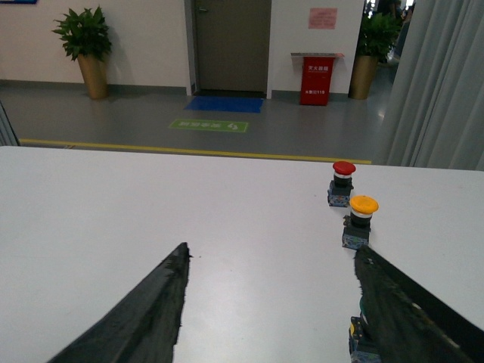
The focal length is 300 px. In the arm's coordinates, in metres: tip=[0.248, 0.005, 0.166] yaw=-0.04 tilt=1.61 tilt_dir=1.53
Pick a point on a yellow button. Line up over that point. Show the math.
Yellow button: at (362, 219)
Where the gripper would land: below the picture
Error right in the picture ~ 0.148 m
Error up in the picture ~ 0.259 m
Picture right, in the arm's axes = (cos(yaw), sin(yaw)) = (cos(-0.04), sin(-0.04)) = (0.999, -0.040)
Picture up, in the arm's axes = (-sin(yaw), cos(yaw)) = (0.040, 0.999)
Move = error right * picture right + error up * picture up = 0.148 * (0.999, -0.040) + 0.259 * (0.040, 0.999) = (0.158, 0.253) m
New position = tip + move = (0.248, 0.005) + (0.158, 0.253) = (0.406, 0.258) m
Length of the move = sqrt(0.158**2 + 0.253**2) = 0.298 m
Lined up to begin with (within 0.02 m)? 0.298 >= 0.02, so no
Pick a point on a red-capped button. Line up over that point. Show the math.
Red-capped button: at (342, 182)
Where the gripper would land: below the picture
Error right in the picture ~ 0.151 m
Error up in the picture ~ 0.367 m
Picture right, in the arm's axes = (cos(yaw), sin(yaw)) = (cos(-0.04), sin(-0.04)) = (0.999, -0.040)
Picture up, in the arm's axes = (-sin(yaw), cos(yaw)) = (0.040, 0.999)
Move = error right * picture right + error up * picture up = 0.151 * (0.999, -0.040) + 0.367 * (0.040, 0.999) = (0.166, 0.361) m
New position = tip + move = (0.248, 0.005) + (0.166, 0.361) = (0.414, 0.366) m
Length of the move = sqrt(0.166**2 + 0.361**2) = 0.397 m
Lined up to begin with (within 0.02 m)? 0.397 >= 0.02, so no
